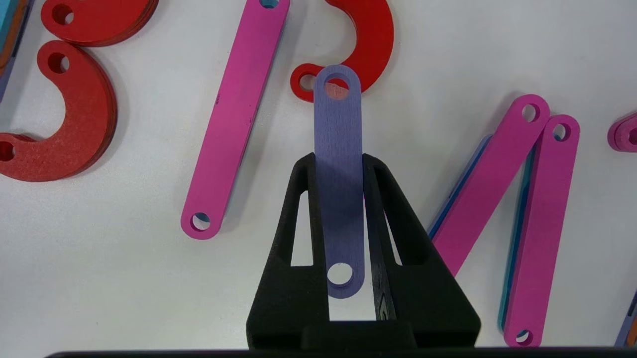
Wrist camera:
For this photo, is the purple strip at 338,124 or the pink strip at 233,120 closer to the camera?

That's the purple strip.

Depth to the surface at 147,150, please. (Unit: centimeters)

The surface at 147,150 sits about 16.4 centimeters away.

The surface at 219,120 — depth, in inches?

It's about 6.1 inches away.

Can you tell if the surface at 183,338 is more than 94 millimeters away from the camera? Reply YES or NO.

YES

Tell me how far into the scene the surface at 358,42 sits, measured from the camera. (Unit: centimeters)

I'd estimate 15.9 centimeters.

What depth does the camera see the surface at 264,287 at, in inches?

2.9 inches from the camera.

